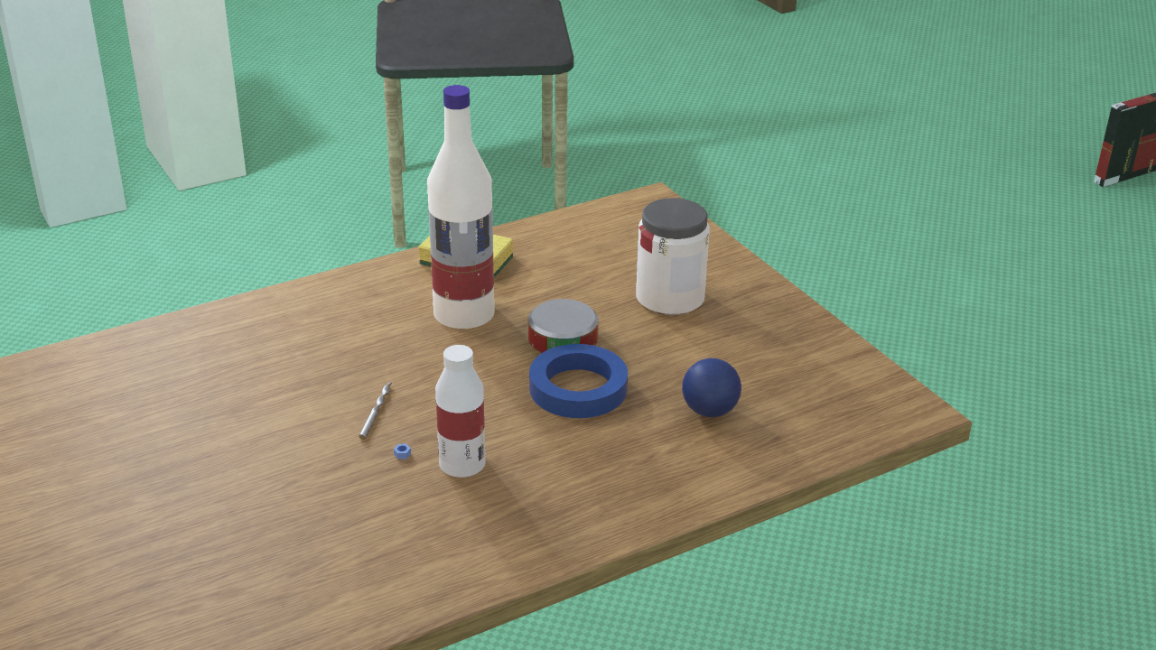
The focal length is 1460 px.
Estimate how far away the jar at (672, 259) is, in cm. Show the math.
True span ≈ 14.4 cm
Edges: (670, 314), (675, 198)
Span in pixels = √((675 - 670)² + (314 - 198)²) = 116 px
Depth = focal length · true span / span in pixels = 1460 · 14.4 / 116 = 181.2 cm
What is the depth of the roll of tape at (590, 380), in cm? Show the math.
True span ≈ 11.1 cm
Edges: (529, 380), (627, 380)
Span in pixels = 627 - 529 = 98 px
Depth = focal length · true span / span in pixels = 1460 · 11.1 / 98 = 165.4 cm
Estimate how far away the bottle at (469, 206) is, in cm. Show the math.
True span ≈ 7.4 cm
Edges: (428, 207), (492, 206)
Span in pixels = √((492 - 428)² + (207 - 206)²) = 64 px
Depth = focal length · true span / span in pixels = 1460 · 7.4 / 64 = 168.8 cm
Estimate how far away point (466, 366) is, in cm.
150.0
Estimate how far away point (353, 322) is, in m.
1.810
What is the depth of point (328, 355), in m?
1.751
